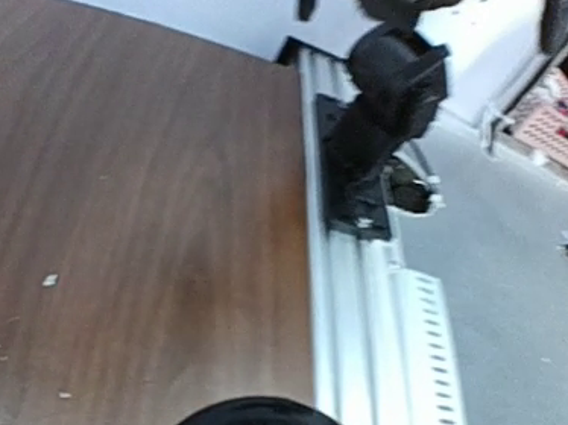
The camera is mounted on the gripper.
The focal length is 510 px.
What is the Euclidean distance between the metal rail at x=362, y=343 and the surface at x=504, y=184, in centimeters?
39.1 cm
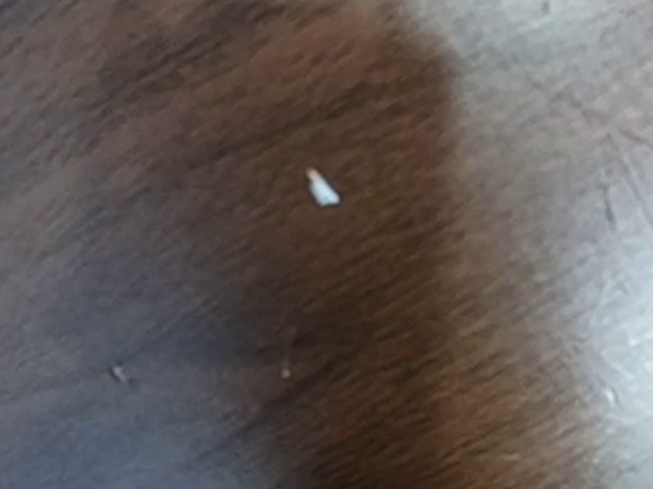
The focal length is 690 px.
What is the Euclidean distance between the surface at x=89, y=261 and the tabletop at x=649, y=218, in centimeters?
7.1 cm
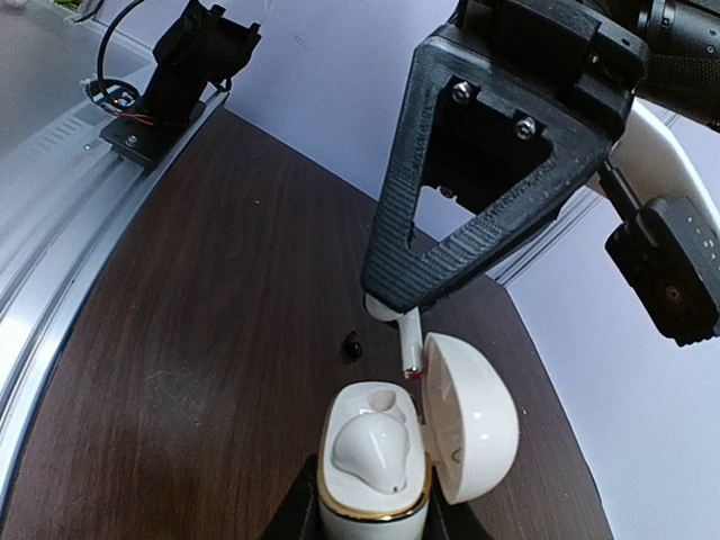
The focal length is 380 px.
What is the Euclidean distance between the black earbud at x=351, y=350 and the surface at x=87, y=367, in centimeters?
22.1 cm
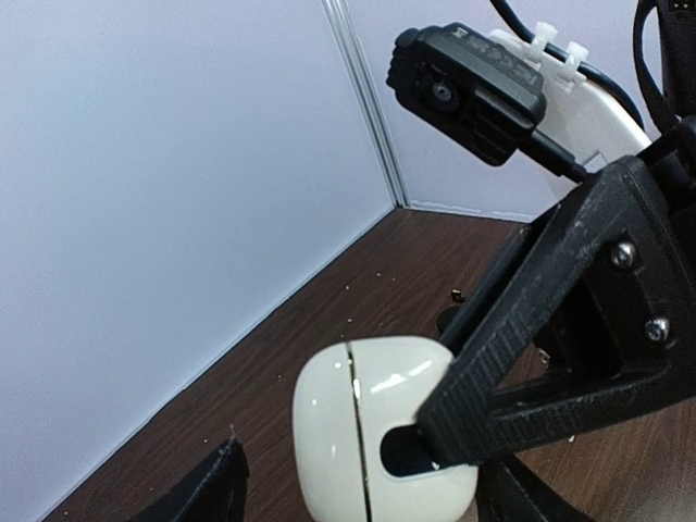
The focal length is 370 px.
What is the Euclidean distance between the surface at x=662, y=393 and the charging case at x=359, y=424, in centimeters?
7.6 cm
